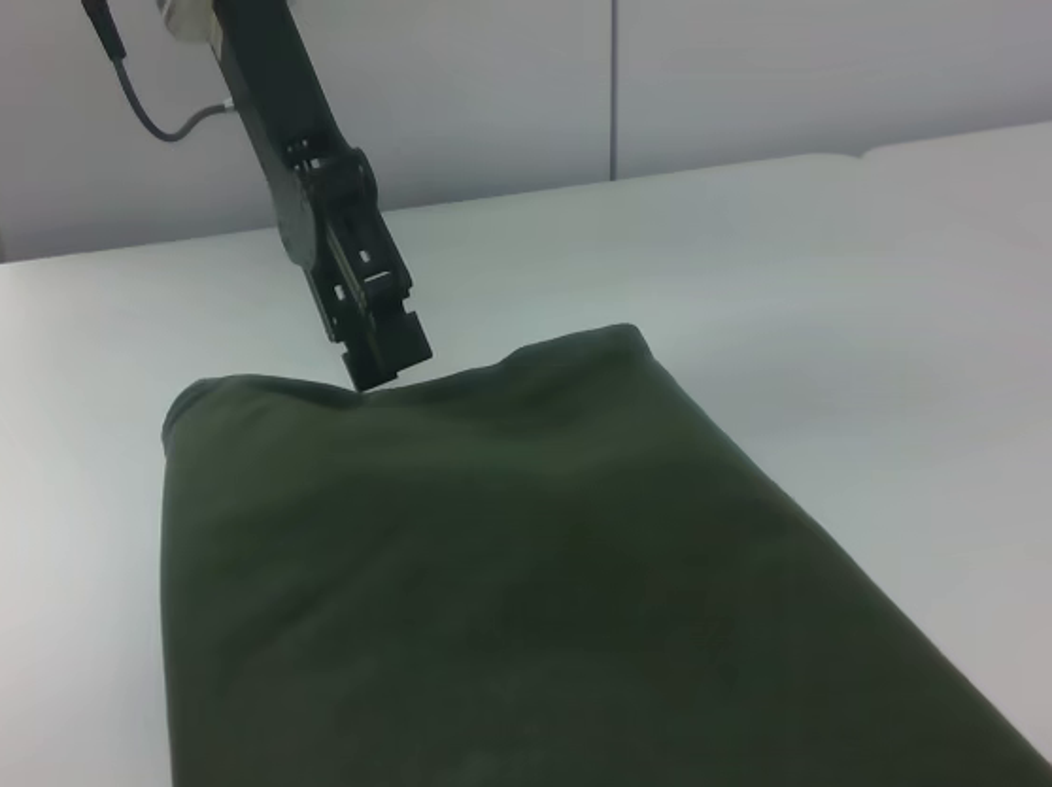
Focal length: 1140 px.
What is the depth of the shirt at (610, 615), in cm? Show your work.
True size: about 22.3 cm
Opposite edges: (163, 615), (905, 615)
Size in pixels = 905 - 163 = 742 px
Distance from the camera = focal length * true size / size in pixels = 1140 * 22.3 / 742 = 34.3 cm
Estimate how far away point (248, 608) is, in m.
0.35
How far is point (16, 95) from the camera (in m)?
0.69
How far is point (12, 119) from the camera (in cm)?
69.3
